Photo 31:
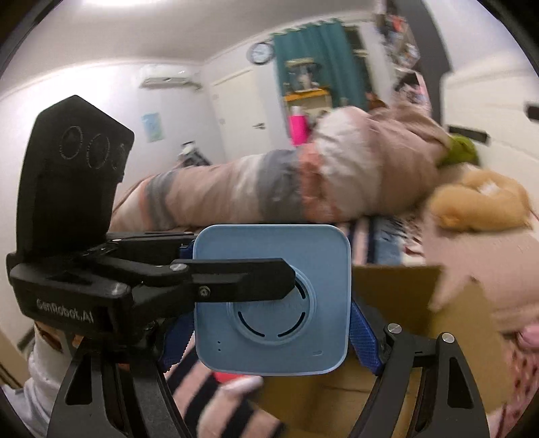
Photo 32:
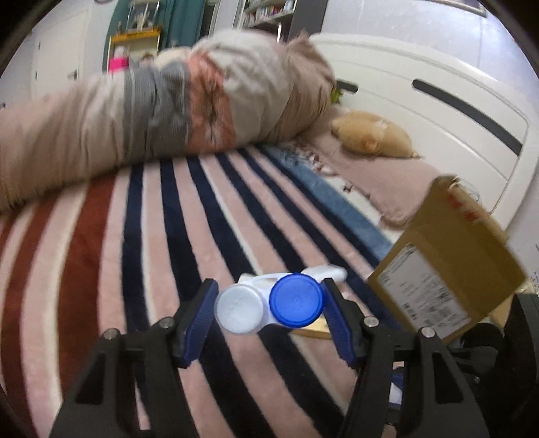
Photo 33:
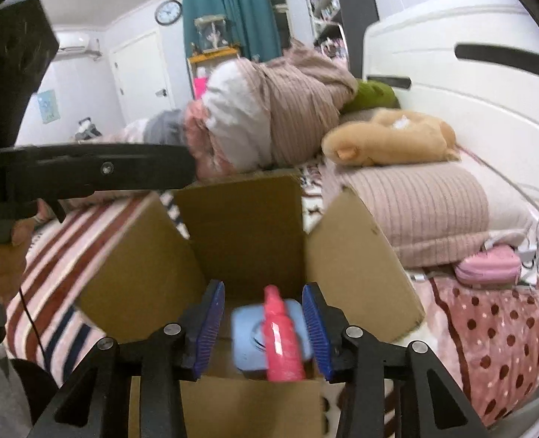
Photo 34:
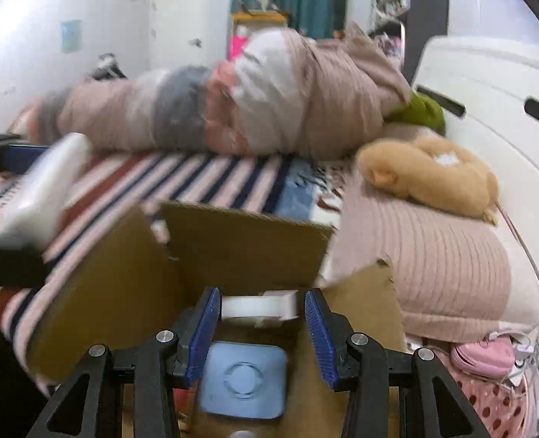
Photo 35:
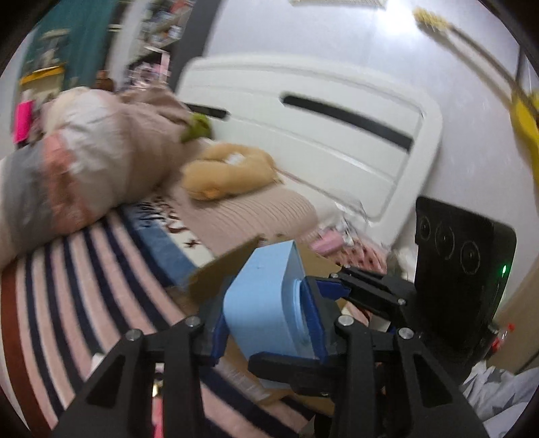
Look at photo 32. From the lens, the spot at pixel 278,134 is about 22.7 inches away.
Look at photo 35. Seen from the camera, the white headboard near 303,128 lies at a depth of 28.8 inches.
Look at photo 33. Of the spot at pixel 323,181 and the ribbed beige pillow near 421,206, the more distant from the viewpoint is the spot at pixel 323,181.
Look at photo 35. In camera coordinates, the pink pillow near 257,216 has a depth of 19.4 inches.
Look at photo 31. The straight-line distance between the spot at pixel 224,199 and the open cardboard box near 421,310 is 26.3 inches.
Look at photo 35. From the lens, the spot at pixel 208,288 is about 8.8 inches away.
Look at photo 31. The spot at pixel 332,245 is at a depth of 3.9 inches.
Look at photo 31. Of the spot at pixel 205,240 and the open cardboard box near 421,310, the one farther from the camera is the open cardboard box near 421,310.
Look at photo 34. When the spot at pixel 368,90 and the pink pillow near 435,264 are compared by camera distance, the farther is the spot at pixel 368,90.
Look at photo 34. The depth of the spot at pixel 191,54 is 98.1 inches.
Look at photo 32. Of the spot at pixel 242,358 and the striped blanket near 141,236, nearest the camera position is the spot at pixel 242,358.
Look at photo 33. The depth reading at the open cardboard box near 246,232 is 9.6 inches.
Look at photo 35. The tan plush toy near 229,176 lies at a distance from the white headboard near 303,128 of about 15.0 inches.
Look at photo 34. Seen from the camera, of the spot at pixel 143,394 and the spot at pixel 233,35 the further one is the spot at pixel 233,35.
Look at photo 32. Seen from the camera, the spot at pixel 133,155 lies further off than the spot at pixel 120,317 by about 7.8 inches.
